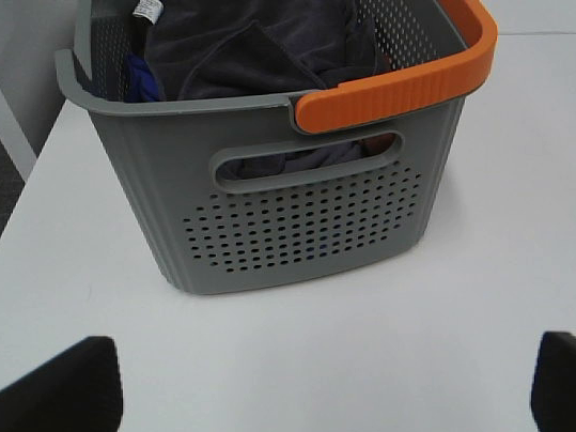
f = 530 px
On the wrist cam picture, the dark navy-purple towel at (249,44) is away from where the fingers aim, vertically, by 6.2 centimeters up.
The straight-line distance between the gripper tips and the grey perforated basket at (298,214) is 24.4 centimeters.
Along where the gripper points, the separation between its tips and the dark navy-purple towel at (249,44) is 40.1 centimeters.
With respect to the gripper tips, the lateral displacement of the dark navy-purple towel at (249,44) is 6.3 centimeters to the left.
